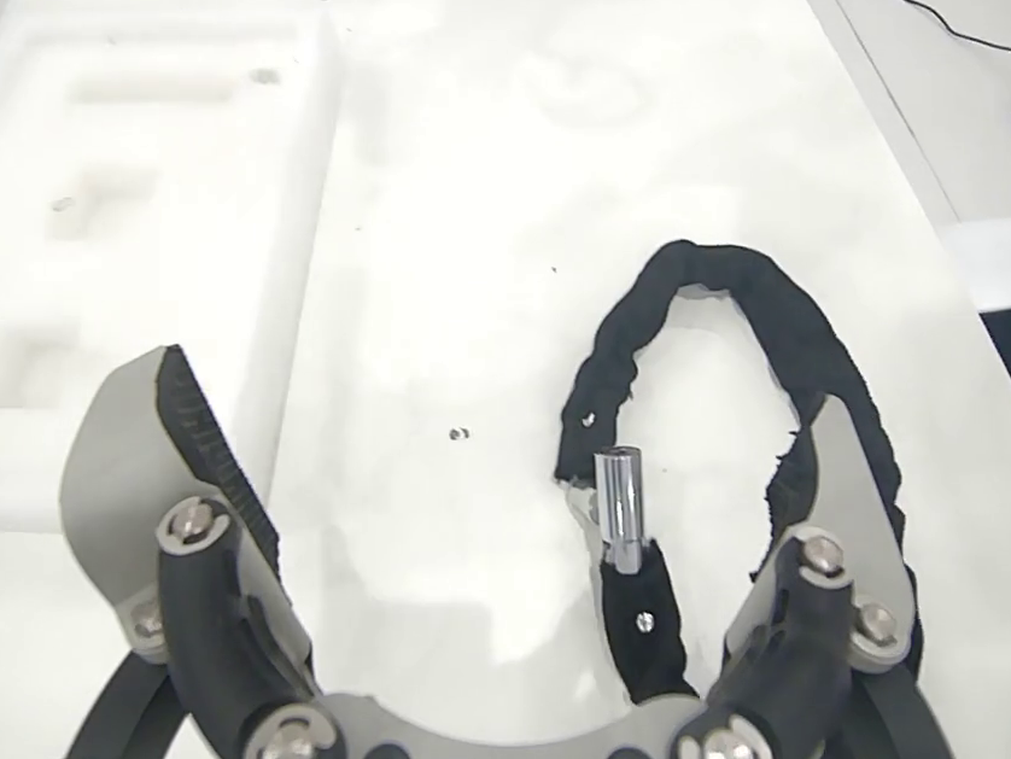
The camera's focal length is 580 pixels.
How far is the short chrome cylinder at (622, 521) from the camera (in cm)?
22.3
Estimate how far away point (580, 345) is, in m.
0.295
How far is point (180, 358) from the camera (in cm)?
10.9
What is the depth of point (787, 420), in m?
0.280
